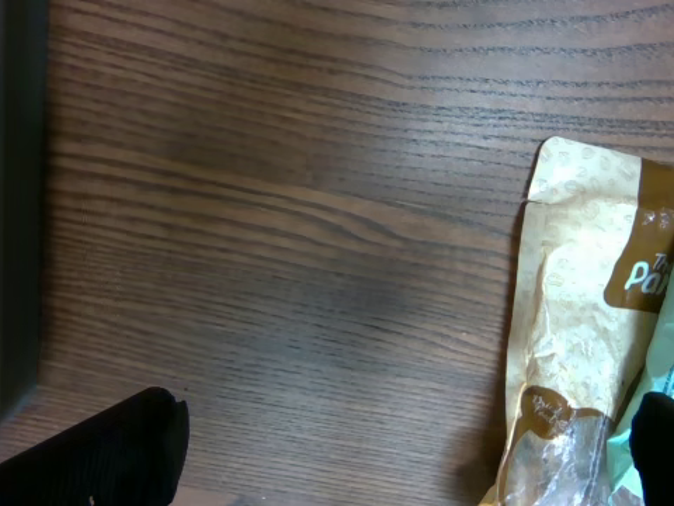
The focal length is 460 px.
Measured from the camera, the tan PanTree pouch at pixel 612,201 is 18.8 centimeters away.
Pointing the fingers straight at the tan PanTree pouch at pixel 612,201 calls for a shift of 9.0 centimeters to the right and 0.9 centimeters up.
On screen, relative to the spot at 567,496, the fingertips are higher.
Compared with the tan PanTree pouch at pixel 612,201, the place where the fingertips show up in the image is lower.
